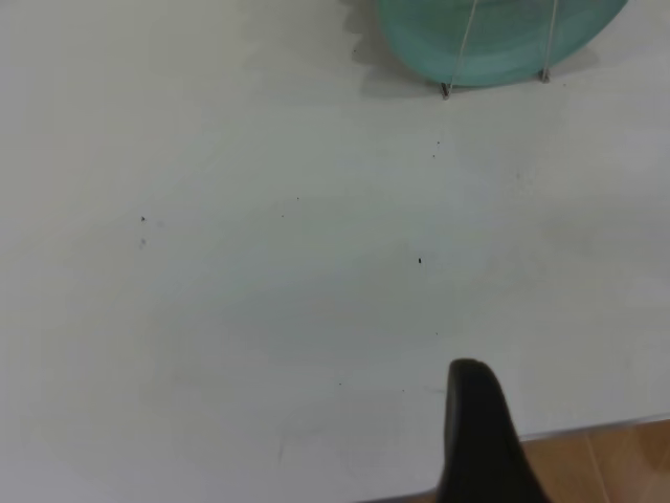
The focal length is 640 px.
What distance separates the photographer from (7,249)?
50.2cm

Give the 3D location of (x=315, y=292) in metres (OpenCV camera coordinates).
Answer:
(-0.019, 0.025, 0.466)

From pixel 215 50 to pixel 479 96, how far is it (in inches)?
9.44

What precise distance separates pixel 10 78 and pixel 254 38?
8.75 inches

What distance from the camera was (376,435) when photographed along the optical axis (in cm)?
41.7

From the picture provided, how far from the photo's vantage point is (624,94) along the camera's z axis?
52.8 centimetres

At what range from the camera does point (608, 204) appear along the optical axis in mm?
482

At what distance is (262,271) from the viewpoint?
478mm

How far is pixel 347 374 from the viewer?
1.434 feet

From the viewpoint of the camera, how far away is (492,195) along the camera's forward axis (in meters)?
0.493

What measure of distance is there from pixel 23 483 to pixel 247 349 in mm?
166

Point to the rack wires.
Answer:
(459, 52)

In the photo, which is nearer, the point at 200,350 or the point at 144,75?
the point at 200,350

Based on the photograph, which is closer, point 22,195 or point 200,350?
point 200,350

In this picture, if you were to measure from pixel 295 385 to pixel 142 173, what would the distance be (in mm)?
223

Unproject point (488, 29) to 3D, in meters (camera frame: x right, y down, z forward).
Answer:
(0.117, -0.183, 0.516)

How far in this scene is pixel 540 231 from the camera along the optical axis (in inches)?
18.76
